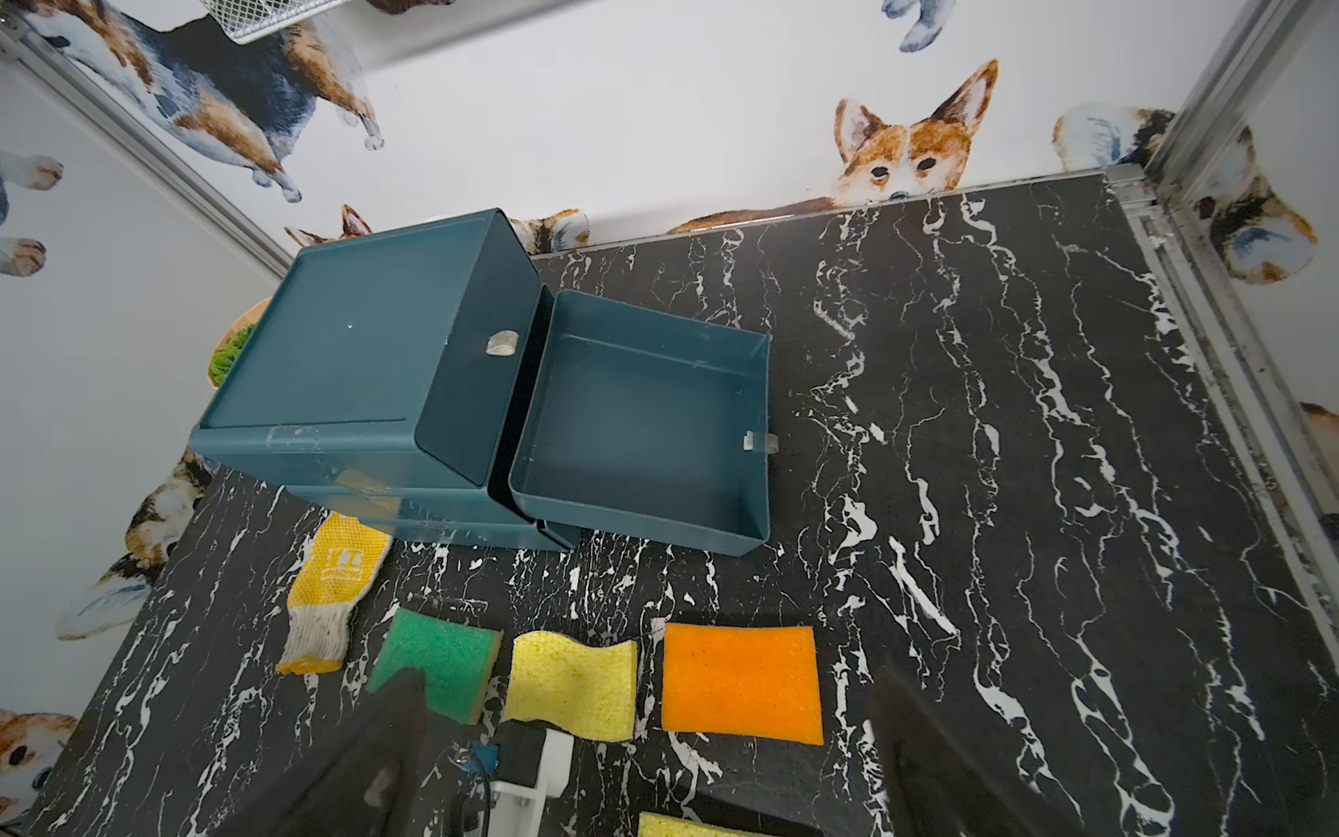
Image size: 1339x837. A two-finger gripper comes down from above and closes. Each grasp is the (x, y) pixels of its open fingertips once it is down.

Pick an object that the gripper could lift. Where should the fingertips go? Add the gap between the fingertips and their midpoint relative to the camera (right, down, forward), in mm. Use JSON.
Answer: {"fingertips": [[738, 616], [741, 752]], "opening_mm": 87, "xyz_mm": [70, 184, 362]}

